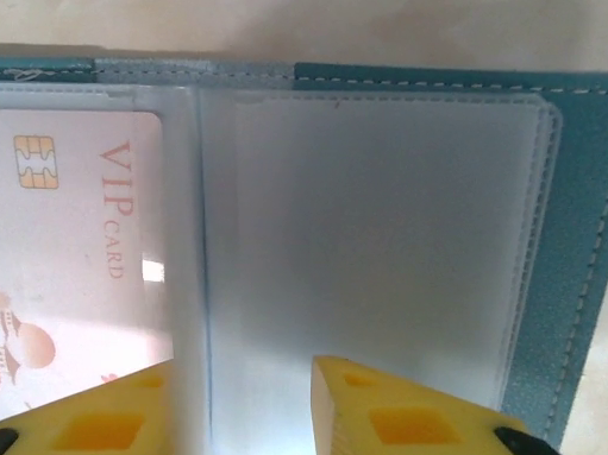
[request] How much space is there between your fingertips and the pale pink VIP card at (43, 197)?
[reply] I estimate 6.0 cm.
